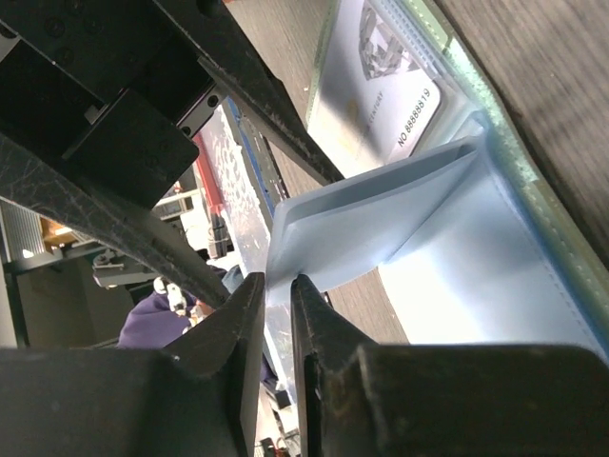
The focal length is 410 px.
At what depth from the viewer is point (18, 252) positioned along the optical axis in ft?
13.30

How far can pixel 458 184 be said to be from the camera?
12.2 cm

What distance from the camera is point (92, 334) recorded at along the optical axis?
401.6 cm

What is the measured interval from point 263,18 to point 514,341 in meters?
0.23

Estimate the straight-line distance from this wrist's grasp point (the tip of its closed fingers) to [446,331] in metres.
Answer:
0.07

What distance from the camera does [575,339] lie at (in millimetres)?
98

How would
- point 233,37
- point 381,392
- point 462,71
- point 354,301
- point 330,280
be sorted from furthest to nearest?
point 354,301
point 330,280
point 233,37
point 462,71
point 381,392

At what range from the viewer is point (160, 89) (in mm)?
174

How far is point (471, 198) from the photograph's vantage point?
0.12 meters

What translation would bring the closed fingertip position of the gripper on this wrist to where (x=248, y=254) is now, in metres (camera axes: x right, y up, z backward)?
(-0.082, -0.023, -0.527)

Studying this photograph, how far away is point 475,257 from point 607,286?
3.8cm

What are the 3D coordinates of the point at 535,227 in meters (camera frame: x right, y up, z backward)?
(0.055, 0.000, -0.100)

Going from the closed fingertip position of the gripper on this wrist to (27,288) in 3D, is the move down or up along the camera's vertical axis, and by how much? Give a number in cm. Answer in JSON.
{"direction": "down", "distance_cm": 60.3}

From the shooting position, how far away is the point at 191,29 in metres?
0.14

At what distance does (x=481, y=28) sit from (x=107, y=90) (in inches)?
5.11

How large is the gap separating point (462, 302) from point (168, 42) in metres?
0.15

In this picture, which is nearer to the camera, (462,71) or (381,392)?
(381,392)

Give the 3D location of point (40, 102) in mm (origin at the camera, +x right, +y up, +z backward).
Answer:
(-102, 49, -153)

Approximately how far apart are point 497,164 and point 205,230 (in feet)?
3.46

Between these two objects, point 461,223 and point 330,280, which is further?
point 330,280

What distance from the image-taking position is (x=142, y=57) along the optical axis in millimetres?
156

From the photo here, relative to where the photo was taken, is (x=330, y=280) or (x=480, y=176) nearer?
(x=480, y=176)

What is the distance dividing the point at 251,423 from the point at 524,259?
0.260 ft

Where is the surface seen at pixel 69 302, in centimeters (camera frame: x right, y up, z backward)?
(-244.3, -76.8, -413.5)

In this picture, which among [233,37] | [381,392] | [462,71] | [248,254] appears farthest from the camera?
[248,254]

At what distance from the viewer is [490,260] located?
0.12 m

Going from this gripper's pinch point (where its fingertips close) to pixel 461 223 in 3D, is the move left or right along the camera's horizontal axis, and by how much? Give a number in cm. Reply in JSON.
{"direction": "right", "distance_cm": 5.7}
